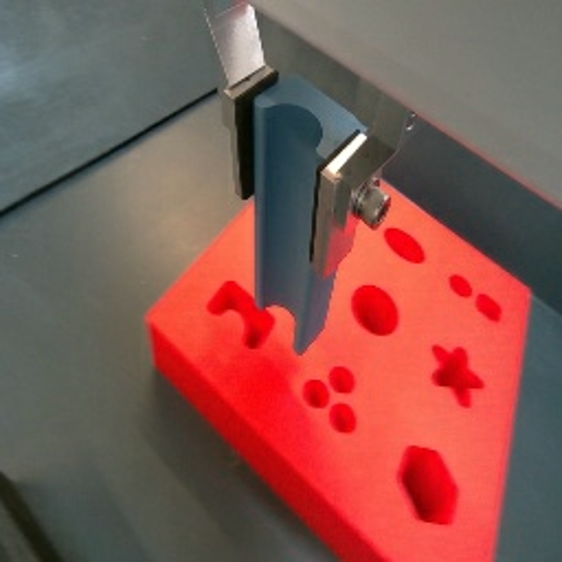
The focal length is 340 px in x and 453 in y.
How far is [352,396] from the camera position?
0.732 feet

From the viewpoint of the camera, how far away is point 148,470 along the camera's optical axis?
0.228 meters

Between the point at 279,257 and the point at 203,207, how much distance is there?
203 mm

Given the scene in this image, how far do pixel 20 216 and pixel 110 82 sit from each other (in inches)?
5.52

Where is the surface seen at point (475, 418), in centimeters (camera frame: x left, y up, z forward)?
(-13.7, -7.0, 23.1)

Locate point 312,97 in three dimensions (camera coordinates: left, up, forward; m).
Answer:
(-0.014, 0.052, 0.130)

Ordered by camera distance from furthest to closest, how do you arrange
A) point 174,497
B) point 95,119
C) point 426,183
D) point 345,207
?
1. point 426,183
2. point 95,119
3. point 174,497
4. point 345,207

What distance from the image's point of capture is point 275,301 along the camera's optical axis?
0.194m

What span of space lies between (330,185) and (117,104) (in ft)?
1.140

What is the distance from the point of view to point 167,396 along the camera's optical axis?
25.4 cm

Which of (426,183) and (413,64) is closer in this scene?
(413,64)

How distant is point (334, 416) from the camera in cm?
22.2

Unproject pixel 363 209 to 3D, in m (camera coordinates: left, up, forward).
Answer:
(-0.027, 0.017, 0.106)

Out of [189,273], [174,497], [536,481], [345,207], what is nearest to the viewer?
[345,207]

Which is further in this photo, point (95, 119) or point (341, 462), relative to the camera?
point (95, 119)

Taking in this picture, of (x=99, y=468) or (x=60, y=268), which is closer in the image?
(x=99, y=468)

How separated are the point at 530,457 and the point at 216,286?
0.276 m

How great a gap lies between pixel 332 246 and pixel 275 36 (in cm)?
40.9

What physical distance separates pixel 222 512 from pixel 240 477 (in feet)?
0.066

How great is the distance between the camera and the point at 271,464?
8.45 inches

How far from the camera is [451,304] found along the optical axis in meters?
0.278

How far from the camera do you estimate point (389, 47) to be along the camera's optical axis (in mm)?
63

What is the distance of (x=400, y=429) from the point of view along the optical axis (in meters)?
0.218
